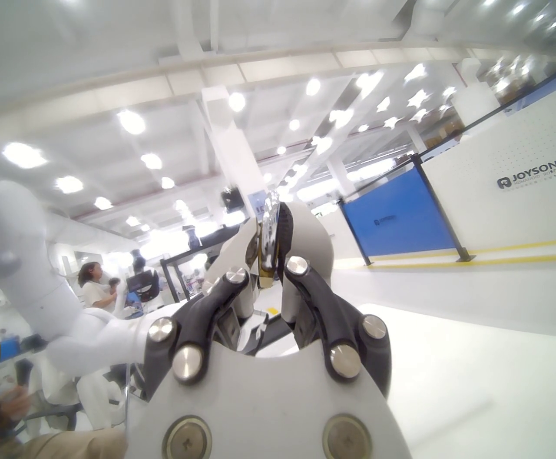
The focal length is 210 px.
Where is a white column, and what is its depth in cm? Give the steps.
Pixel: (234, 155)
Endpoints: (207, 88), (251, 194)
Apparent span = √((251 - 207)² + (194 - 88)²) = 115 px
True span ≈ 168.0 cm
Distance from the camera = focal length · true span / apparent span = 210 · 168.0 / 115 = 306.8 cm
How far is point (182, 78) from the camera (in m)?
2.983
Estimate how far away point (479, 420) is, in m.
0.224
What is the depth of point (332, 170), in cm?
655.1
